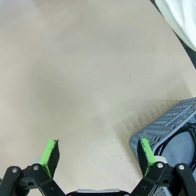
how far away is the spot at (129, 73) from the spot at (105, 181)
Report lengths in millimetres. Just the number.
255
Quick one: depth of the spot at (105, 181)? Report lengths in millimetres. Just the number.
299
Tell me how far into the scene the spot at (129, 73) sits, measured from the camera. Report lengths in millimetres. Just the number.
331
How far back from the lens is the spot at (130, 34)? Report lengths in millimetres. Just the number.
342
